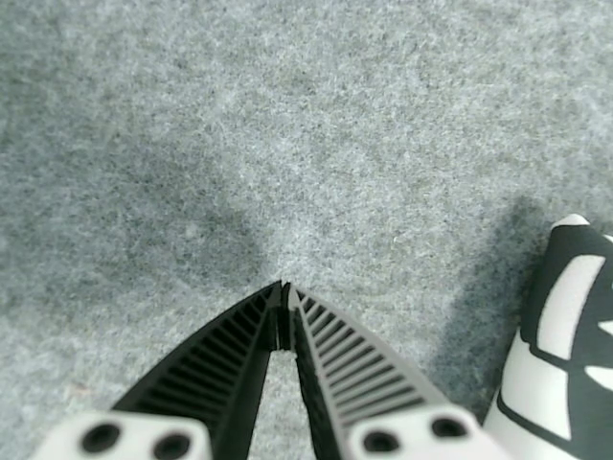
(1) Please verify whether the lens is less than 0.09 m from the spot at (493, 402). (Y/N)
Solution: N.
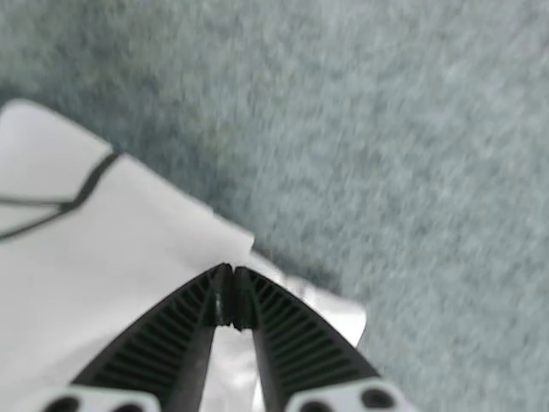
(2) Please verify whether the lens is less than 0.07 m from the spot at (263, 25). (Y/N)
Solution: N.
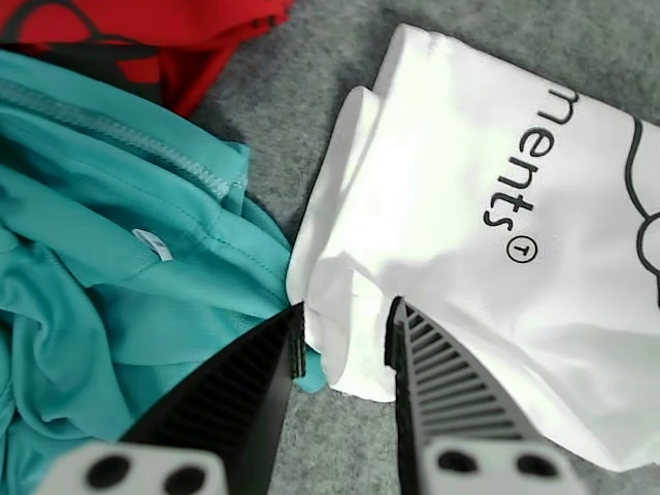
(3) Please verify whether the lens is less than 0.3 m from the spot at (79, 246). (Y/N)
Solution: Y.
